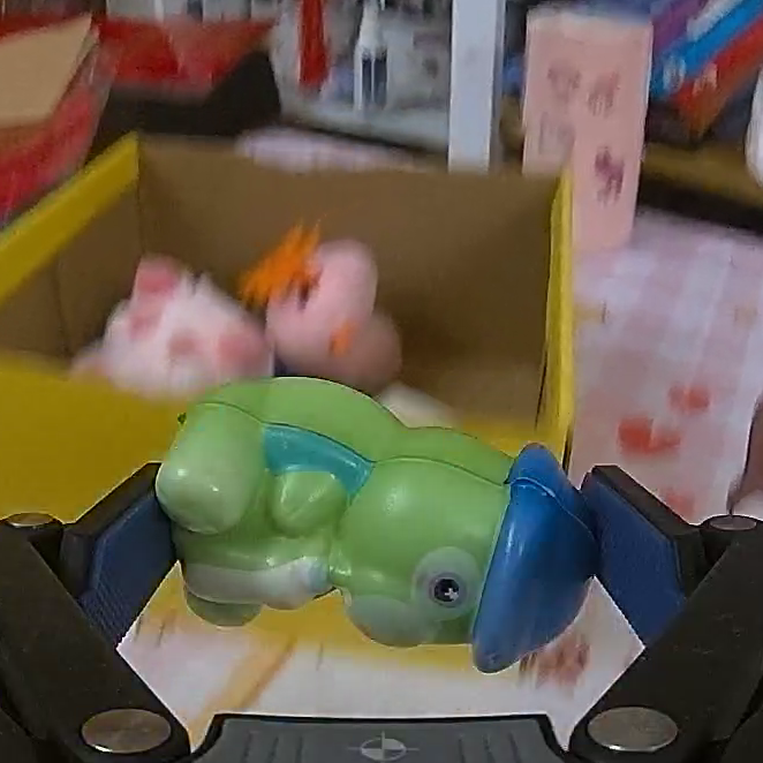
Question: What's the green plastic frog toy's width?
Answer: 3.4 cm.

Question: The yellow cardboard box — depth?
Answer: 43.9 cm.

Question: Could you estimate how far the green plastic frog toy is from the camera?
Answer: 12.4 cm.

